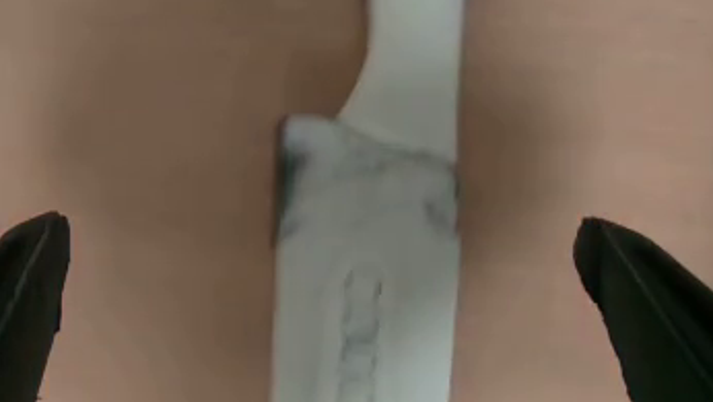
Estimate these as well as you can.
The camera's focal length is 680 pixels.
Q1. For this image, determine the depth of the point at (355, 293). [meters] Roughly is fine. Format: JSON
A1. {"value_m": 0.16}

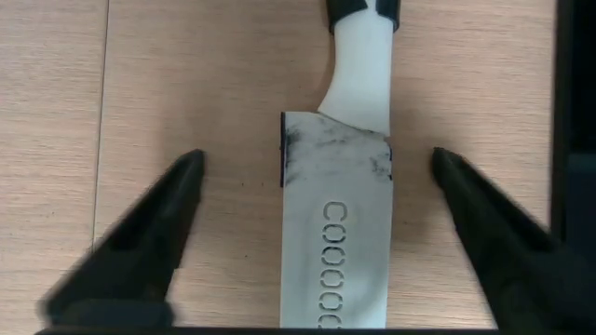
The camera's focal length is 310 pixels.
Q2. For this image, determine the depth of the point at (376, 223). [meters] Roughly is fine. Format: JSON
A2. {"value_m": 0.12}

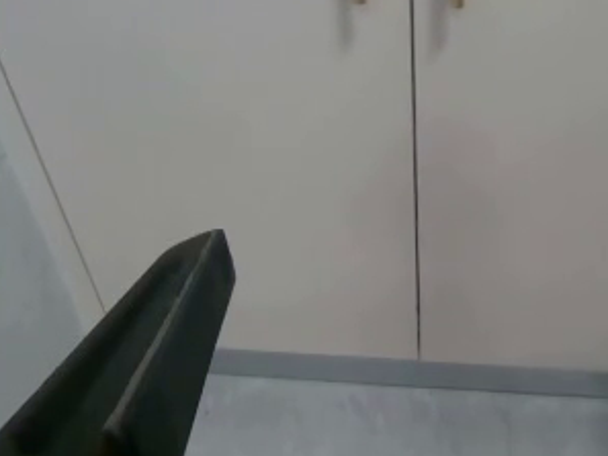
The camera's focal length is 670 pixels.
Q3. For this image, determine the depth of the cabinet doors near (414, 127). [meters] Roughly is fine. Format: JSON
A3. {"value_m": 0.66}

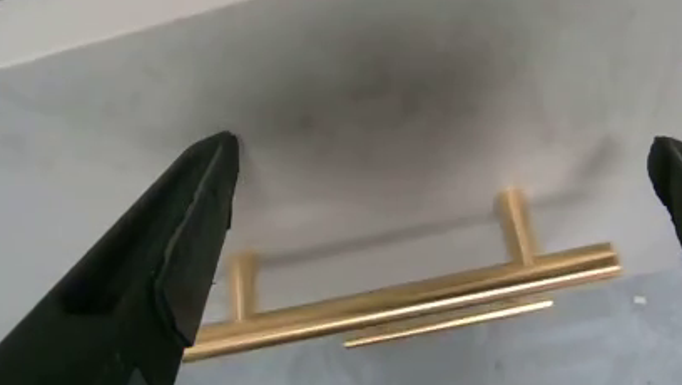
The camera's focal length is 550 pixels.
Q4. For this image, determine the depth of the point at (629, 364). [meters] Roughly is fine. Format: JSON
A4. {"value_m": 0.56}

